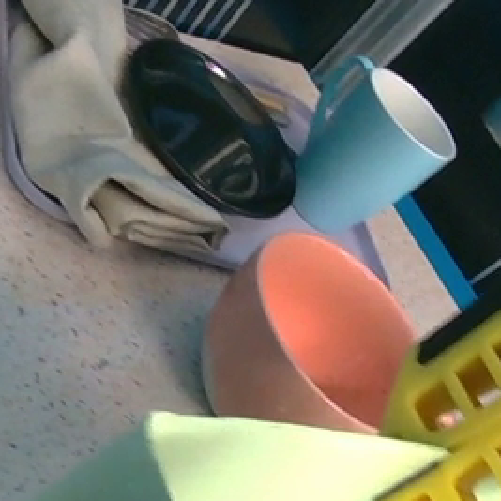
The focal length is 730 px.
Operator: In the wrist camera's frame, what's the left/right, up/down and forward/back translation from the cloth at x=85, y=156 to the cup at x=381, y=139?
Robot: right 18.0 centimetres, then up 3.6 centimetres, then forward 12.0 centimetres
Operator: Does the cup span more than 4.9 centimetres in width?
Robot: yep
